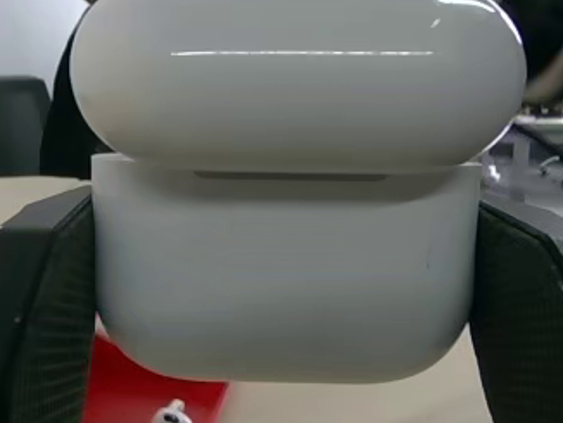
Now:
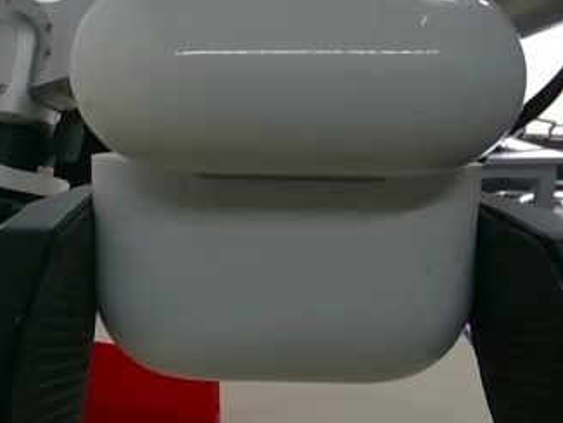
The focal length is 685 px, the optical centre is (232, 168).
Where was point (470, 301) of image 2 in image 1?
on the gripper
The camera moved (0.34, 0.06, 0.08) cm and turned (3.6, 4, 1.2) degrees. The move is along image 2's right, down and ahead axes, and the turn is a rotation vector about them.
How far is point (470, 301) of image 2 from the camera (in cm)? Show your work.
Match in image 1: it moves with the camera, so can't triangulate
Depth by eye: about 8.9 cm
